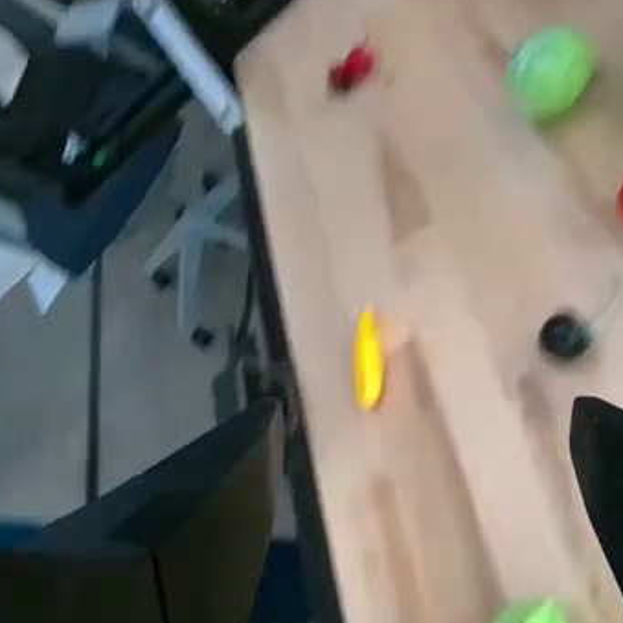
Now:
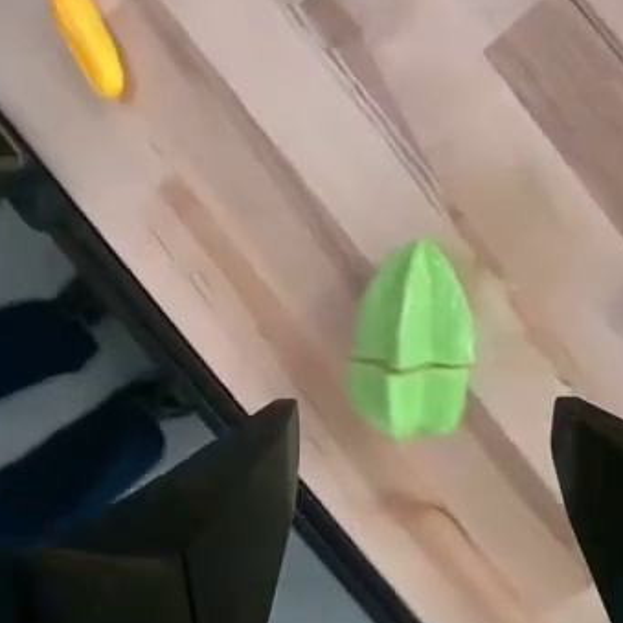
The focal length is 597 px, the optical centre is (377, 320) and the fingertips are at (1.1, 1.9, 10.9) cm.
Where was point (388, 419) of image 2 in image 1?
out of view
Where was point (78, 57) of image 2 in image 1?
[356, 373]
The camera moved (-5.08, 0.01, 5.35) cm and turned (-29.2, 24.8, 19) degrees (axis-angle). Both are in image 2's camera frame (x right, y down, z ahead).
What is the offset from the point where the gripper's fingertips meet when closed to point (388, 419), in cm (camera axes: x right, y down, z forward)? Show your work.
In image 1: out of view, so can't triangulate
Estimated depth: about 22.9 cm
Right of the camera = (x - centre x) * depth / focal length = (388 - 377) * 22.9 / 597 = 0.4 cm
Down from the camera = (y - centre y) * depth / focal length = (419 - 320) * 22.9 / 597 = 3.8 cm
From the fingertips = (right, down, depth) - fingertips = (0.4, 3.8, 22.9) - (1.1, 1.9, 10.9) = (-0.7, 1.9, 12.0) cm
Between the fingers? no
